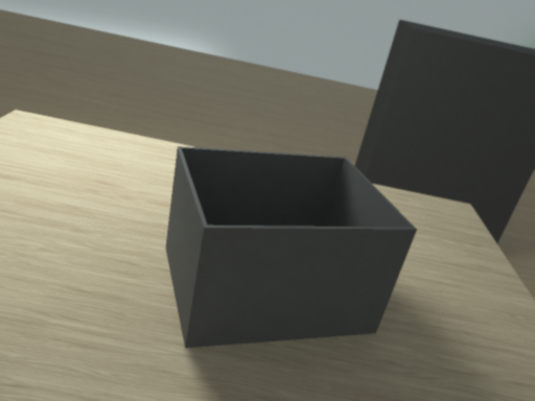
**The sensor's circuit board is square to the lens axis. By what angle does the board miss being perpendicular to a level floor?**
~27°

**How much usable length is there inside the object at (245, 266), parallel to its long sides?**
~26.2 centimeters

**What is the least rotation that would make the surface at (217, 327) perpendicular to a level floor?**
~0°

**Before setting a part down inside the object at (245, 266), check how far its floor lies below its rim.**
~17.1 centimeters

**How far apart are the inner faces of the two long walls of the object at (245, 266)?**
~20.5 centimeters

